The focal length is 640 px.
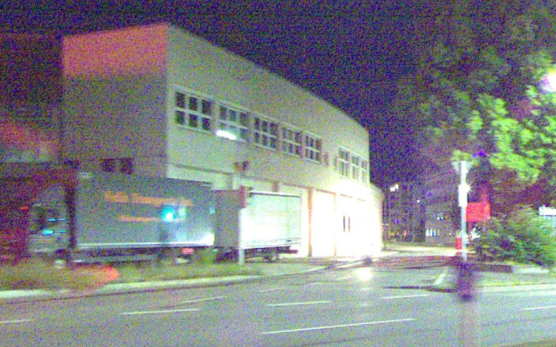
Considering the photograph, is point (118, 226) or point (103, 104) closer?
point (118, 226)

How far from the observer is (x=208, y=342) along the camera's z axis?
853 cm

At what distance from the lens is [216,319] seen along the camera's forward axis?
1055 centimetres

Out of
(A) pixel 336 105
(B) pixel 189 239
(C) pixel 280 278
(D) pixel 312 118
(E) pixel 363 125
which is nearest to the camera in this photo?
(C) pixel 280 278

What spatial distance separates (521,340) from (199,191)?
24.0 meters

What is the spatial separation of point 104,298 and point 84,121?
22.9 m

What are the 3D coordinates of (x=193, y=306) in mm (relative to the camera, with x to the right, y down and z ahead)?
(-1544, 2424, 12289)

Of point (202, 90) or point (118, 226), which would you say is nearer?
point (118, 226)

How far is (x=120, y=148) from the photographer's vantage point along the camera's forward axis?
34411 millimetres

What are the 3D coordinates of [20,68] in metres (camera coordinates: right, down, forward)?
(-13.63, -5.31, 37.78)

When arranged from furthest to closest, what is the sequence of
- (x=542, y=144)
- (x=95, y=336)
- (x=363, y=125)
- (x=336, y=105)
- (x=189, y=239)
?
(x=363, y=125) > (x=336, y=105) > (x=189, y=239) > (x=542, y=144) > (x=95, y=336)

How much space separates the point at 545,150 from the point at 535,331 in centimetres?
1825

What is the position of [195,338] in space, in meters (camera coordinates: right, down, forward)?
(-1.09, 2.14, 8.74)

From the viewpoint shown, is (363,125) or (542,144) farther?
(363,125)

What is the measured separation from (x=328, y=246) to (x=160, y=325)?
42405 millimetres

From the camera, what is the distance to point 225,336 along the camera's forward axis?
895cm

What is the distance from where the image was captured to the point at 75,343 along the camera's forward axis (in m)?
8.47

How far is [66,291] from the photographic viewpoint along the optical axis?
53.1ft

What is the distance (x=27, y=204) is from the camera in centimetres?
2355

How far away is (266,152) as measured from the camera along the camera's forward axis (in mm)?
41737

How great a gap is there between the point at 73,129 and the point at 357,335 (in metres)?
29.8

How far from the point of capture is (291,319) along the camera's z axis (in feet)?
34.3

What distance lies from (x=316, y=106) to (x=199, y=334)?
41239 millimetres
